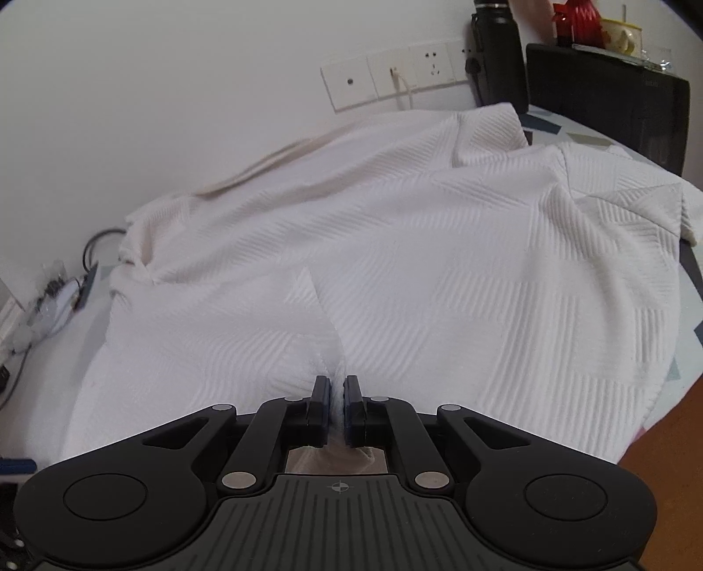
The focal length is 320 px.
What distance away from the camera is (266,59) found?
16.81 inches

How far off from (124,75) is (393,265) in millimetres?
551

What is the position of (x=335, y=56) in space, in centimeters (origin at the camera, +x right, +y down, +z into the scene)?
(0.0, -42.8, 44.6)

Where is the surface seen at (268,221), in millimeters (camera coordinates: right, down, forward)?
(-65, -82, 308)

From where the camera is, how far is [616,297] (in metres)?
0.167

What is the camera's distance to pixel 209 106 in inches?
17.96

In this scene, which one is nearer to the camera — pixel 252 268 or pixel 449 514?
pixel 449 514

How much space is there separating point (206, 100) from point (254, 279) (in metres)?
0.384

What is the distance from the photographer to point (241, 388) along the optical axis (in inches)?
8.21

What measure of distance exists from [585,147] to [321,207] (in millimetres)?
309

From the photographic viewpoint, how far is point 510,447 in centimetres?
6.2

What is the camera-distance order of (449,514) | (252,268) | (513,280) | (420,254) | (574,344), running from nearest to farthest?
1. (449,514)
2. (574,344)
3. (513,280)
4. (420,254)
5. (252,268)

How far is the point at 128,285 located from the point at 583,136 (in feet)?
2.253

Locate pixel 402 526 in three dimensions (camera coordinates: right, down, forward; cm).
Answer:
(1.1, 3.6, 4.4)

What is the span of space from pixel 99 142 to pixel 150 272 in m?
0.352

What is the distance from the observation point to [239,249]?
12.29 inches

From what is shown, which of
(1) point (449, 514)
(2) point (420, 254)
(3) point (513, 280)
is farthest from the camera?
(2) point (420, 254)

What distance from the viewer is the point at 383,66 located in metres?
0.470

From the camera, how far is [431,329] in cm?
20.8

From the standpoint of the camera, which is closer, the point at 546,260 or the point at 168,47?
the point at 546,260

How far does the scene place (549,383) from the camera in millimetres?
154

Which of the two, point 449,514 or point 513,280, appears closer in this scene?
point 449,514

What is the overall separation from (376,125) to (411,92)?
0.356ft
